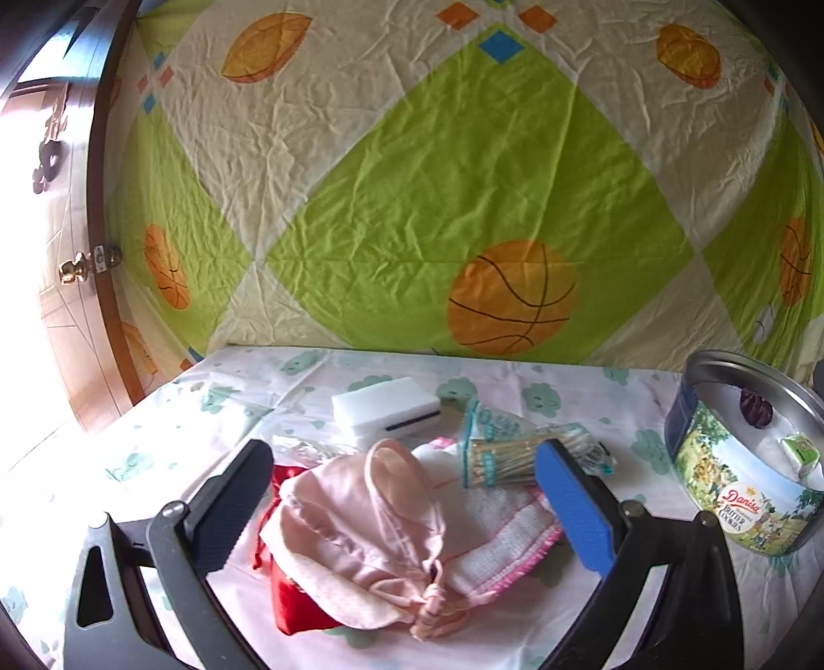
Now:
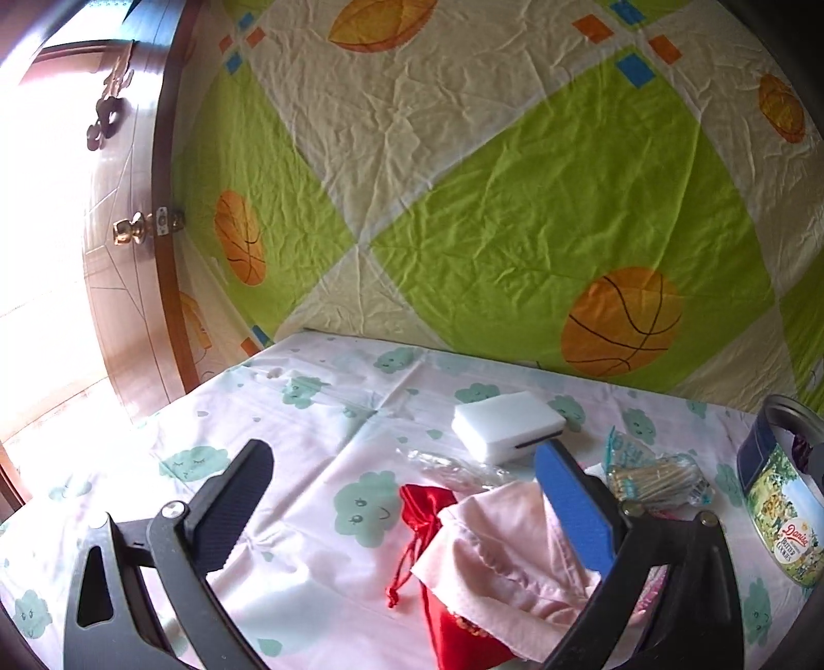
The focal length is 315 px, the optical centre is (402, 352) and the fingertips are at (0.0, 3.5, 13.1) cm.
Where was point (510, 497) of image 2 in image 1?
[339, 469]
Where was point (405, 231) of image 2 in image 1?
[290, 243]
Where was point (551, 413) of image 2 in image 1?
[426, 394]
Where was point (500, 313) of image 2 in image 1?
[383, 307]
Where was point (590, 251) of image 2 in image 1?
[460, 233]
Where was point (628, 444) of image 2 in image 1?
[498, 417]
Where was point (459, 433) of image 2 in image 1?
[337, 421]
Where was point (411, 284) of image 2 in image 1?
[302, 291]
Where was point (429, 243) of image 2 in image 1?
[310, 251]
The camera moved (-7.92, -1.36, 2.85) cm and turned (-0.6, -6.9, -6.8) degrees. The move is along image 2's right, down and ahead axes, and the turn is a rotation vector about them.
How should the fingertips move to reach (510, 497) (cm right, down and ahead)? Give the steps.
Match in image 1: (339, 469)
Lens distortion: too large to triangulate
Depth by eye: about 14.4 cm
Right of the camera: about 5.6 cm
Down from the camera: about 7.5 cm
From the fingertips = (right, down, depth) - fingertips = (5.6, 7.5, 14.4) - (0.0, 3.5, 13.1) = (5.6, 4.0, 1.3) cm
Between the fingers? no
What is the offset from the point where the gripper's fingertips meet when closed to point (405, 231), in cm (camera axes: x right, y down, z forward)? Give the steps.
Match in image 1: (290, 243)
Lens distortion: too large to triangulate
Depth by eye: about 32.9 cm
Right of the camera: about 0.3 cm
Down from the camera: about -13.3 cm
From the fingertips = (right, down, depth) - fingertips = (0.3, -13.3, 32.9) - (0.0, 3.5, 13.1) = (0.3, -16.8, 19.8) cm
Between the fingers? no
